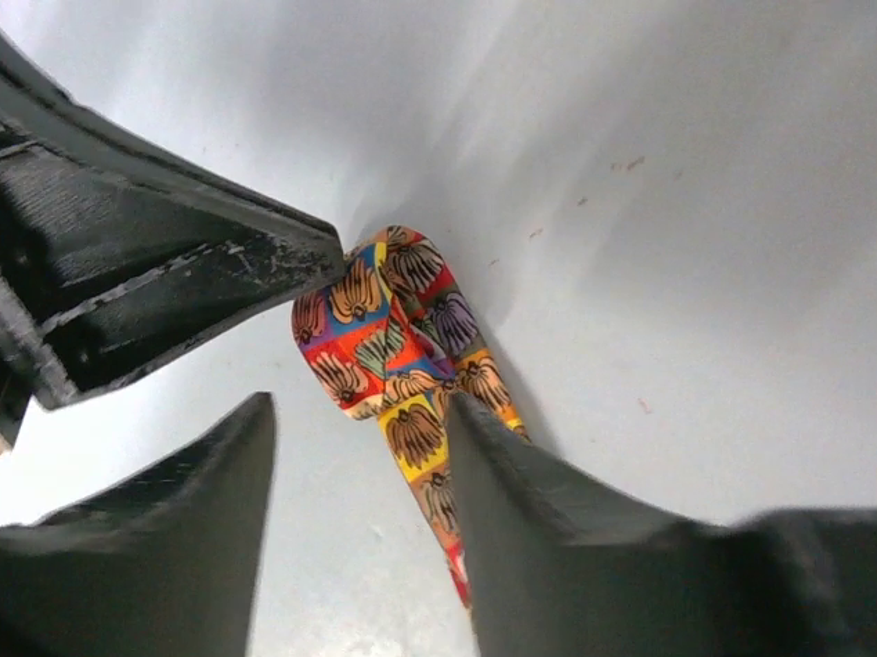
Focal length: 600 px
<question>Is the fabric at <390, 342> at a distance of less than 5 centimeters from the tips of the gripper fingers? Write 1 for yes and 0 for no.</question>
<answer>1</answer>
